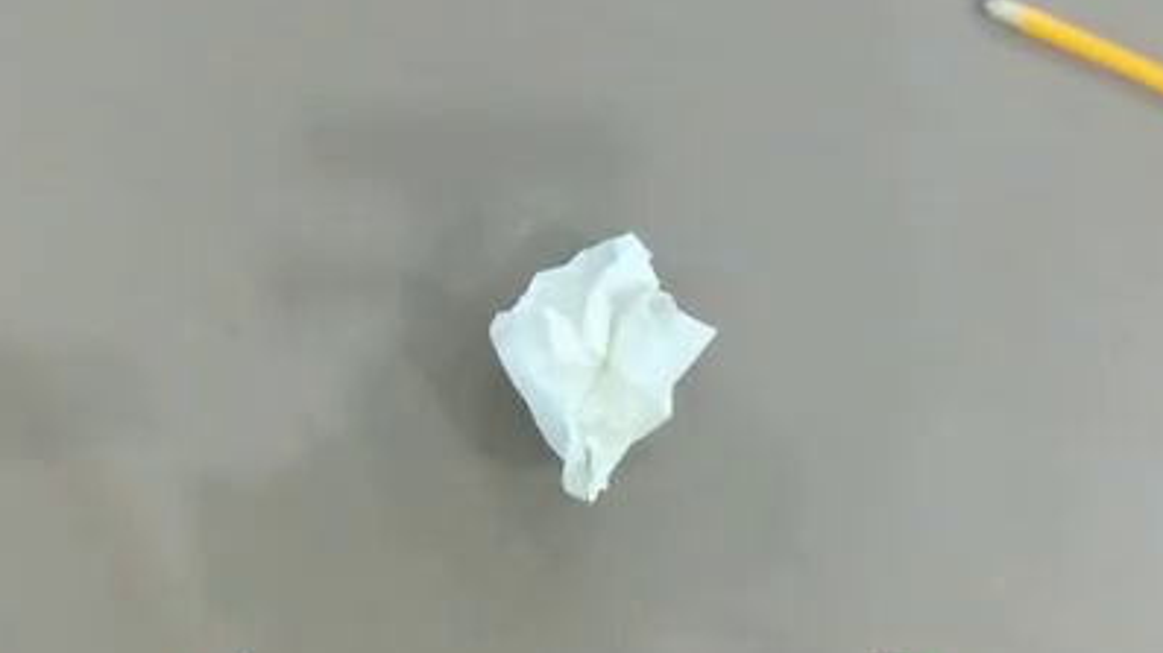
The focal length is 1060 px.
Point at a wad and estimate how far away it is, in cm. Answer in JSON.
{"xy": [602, 361], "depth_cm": 26.0}
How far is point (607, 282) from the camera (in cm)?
25.7
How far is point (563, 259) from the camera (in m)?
0.274
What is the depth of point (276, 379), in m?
0.264
